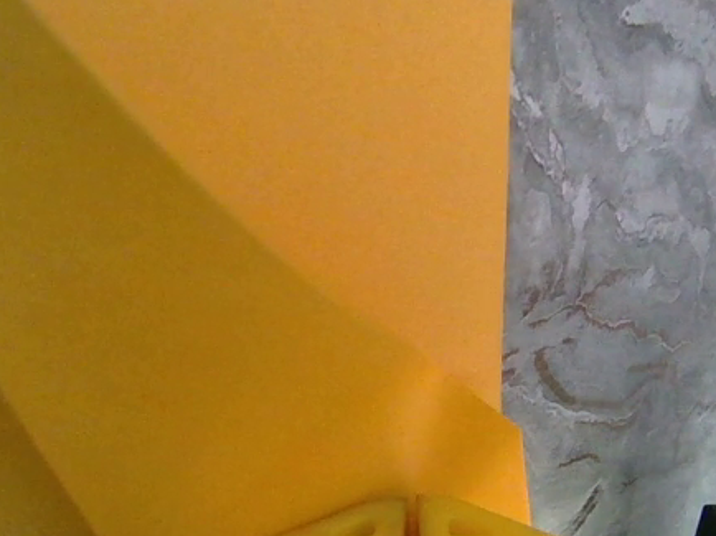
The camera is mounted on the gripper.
### Which of the two, the sheet at column 259, row 221 or the spot at pixel column 467, row 230, is further from the camera?
A) the sheet at column 259, row 221 B) the spot at pixel column 467, row 230
B

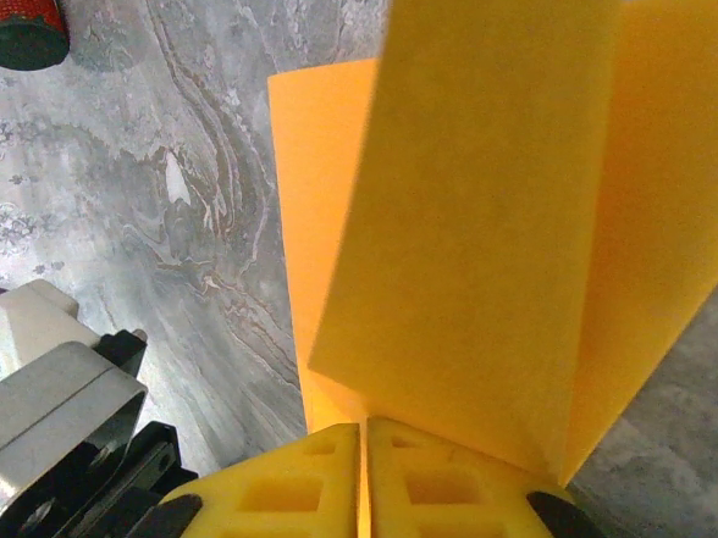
### Which of the two, the paper at column 493, row 214 or the spot at pixel column 76, row 105, is further from the camera?
A) the spot at pixel column 76, row 105 B) the paper at column 493, row 214
A

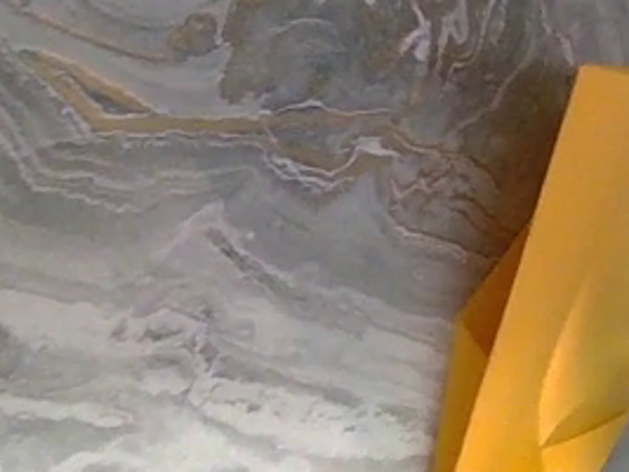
### Which of the two, the spot at pixel column 448, row 237 or the spot at pixel column 67, row 71, is further from the camera?
A) the spot at pixel column 67, row 71 B) the spot at pixel column 448, row 237
B

